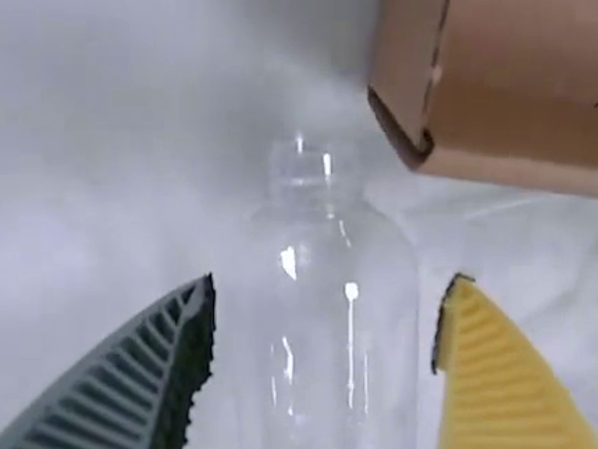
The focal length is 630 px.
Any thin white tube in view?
No.
In three-dimensional space, how far apart are the point at [474, 327] and the point at [362, 249]? (in inches) Number only.
1.7
